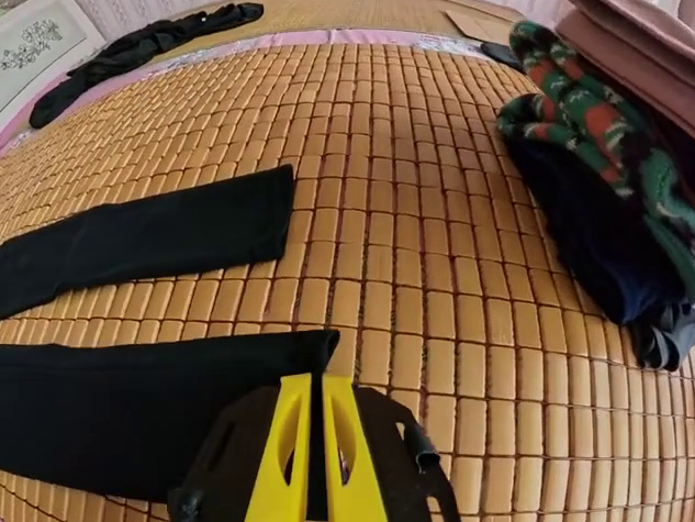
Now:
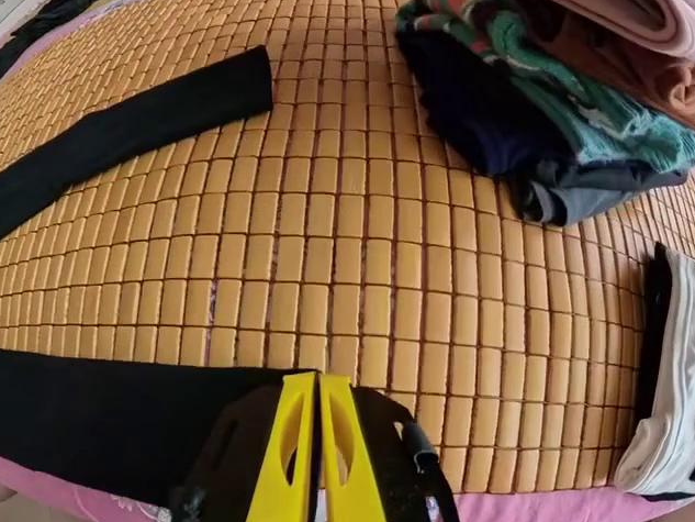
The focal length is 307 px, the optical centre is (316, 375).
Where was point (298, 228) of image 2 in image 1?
[448, 386]
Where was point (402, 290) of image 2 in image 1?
[552, 461]
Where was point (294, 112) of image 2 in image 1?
[424, 230]
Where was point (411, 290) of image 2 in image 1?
[559, 460]
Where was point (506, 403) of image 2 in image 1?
out of view
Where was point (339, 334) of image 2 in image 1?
[491, 514]
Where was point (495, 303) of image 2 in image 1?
[623, 462]
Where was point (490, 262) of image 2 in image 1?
[620, 418]
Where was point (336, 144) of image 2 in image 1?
[477, 279]
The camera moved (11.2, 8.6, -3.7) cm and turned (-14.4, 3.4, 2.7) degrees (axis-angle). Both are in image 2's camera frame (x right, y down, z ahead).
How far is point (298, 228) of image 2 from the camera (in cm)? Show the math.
Same point in image 1: (448, 386)
Lens distortion: too large to triangulate
Depth ≈ 28.0 cm
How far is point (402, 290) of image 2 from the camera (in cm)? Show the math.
Same point in image 1: (552, 461)
Lens distortion: too large to triangulate
Depth ≈ 27.3 cm
